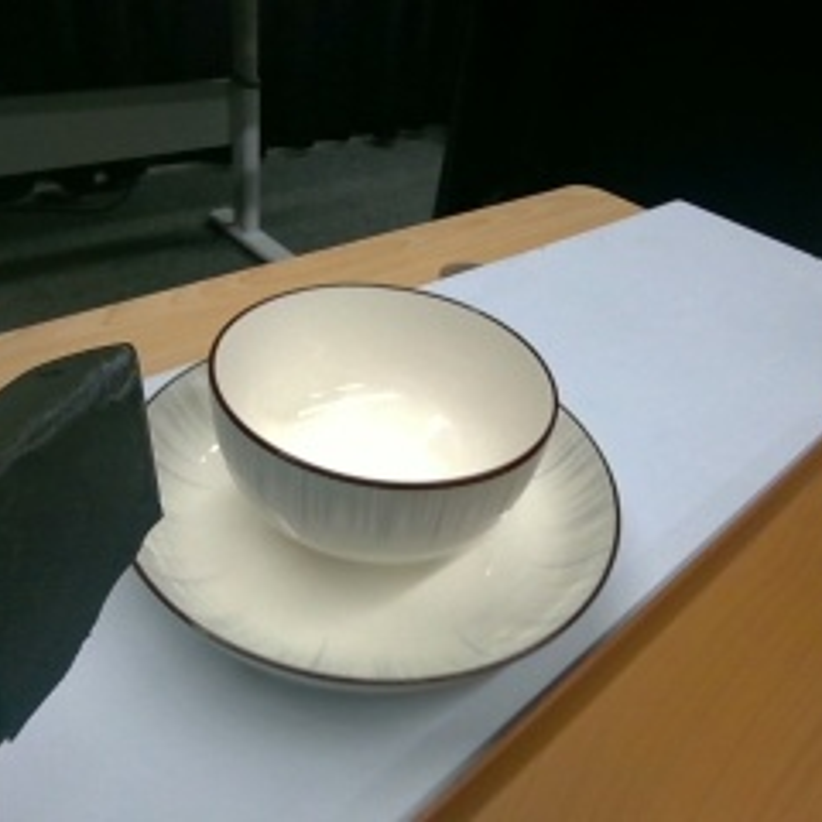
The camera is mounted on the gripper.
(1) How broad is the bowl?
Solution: approximately 112 millimeters
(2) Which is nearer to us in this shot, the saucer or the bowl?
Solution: the saucer
